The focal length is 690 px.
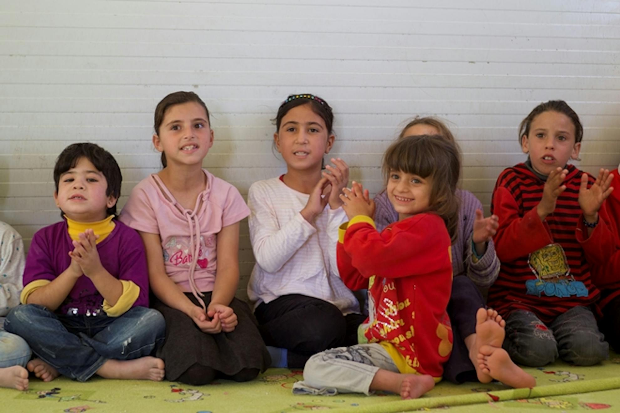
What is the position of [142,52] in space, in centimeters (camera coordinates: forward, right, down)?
(234, -57, -52)

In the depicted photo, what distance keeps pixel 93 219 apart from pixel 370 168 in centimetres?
98

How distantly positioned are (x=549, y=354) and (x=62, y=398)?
133cm

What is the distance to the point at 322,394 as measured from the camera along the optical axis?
1.72m

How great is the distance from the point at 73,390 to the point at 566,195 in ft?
5.29

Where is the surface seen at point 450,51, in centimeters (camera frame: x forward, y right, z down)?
(249, 51, -56)

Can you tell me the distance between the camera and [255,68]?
2393mm

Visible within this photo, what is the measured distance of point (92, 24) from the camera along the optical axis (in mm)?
2316

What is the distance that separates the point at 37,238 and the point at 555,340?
1.53m

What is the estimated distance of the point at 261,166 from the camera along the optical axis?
2434 millimetres

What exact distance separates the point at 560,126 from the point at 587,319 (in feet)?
2.03

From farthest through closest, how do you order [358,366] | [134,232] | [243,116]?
[243,116] > [134,232] > [358,366]

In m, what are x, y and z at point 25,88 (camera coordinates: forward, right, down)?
(2.31, -0.95, -0.39)

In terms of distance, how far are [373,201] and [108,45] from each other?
3.55ft

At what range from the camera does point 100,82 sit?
234 centimetres

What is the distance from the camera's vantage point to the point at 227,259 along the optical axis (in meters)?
2.13

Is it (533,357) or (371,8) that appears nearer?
(533,357)

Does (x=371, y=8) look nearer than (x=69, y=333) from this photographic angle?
No

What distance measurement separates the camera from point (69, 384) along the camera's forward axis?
1.82m

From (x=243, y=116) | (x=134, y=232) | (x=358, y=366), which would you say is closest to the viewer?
(x=358, y=366)

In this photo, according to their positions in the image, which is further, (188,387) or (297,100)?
(297,100)

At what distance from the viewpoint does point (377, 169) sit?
8.16 feet

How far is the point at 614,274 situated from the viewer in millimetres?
2234
